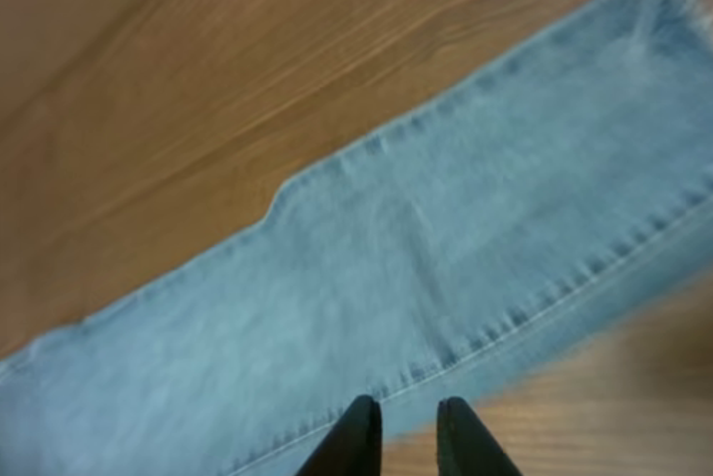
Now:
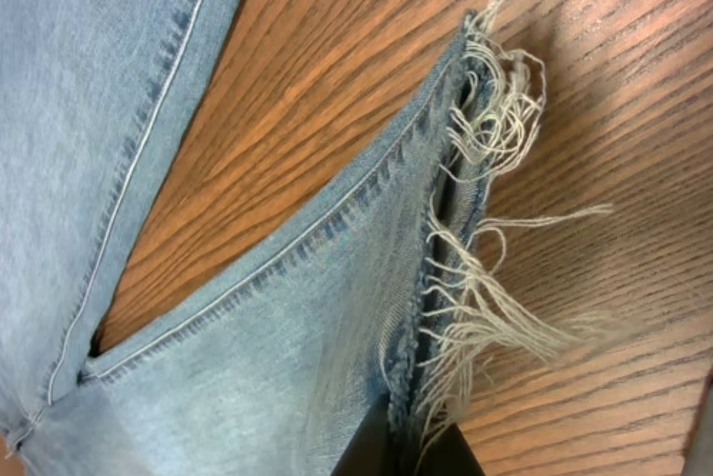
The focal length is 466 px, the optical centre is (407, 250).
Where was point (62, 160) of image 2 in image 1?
[264, 312]
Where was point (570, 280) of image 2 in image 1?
out of view
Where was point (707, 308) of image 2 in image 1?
out of view
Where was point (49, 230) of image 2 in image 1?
[201, 355]
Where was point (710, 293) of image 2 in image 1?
out of view
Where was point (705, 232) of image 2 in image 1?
out of view
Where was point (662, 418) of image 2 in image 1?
out of view
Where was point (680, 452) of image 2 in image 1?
out of view
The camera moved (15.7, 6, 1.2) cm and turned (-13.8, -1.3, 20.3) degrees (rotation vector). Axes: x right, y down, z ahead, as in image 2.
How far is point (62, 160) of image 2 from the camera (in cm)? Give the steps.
Same point in image 1: (264, 312)
Lens distortion: small
With the camera's turn undone = (264, 312) rotated by (13.8, 1.3, -20.3) degrees = (288, 245)
Parallax in x = 288 − 62 = 226 px
Pixels from centre = 288 − 407 = -119 px
Depth = (focal length × move right − pixels from centre × move ahead) / parallax = (466 × 15.7 − (-119) × 1.2) / 226 = (7316.2 − (-142.8)) / 226 = 7459 / 226 = 33.0 cm
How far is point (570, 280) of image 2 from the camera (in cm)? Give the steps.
Same point in image 1: out of view, so can't triangulate
Depth ≈ 18.7 cm
